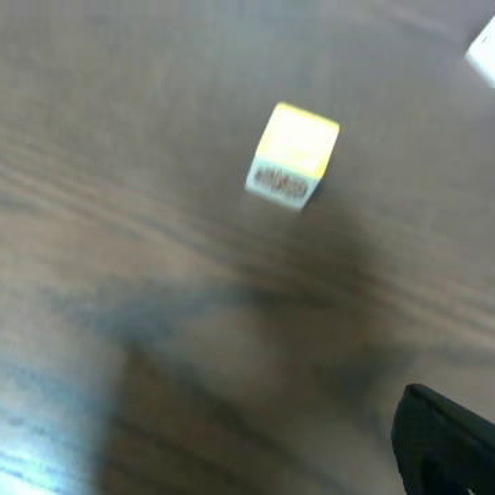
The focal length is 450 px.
Measured side to side, is the yellow block larger than 0.014 m?
A: Yes
B: No
=> A
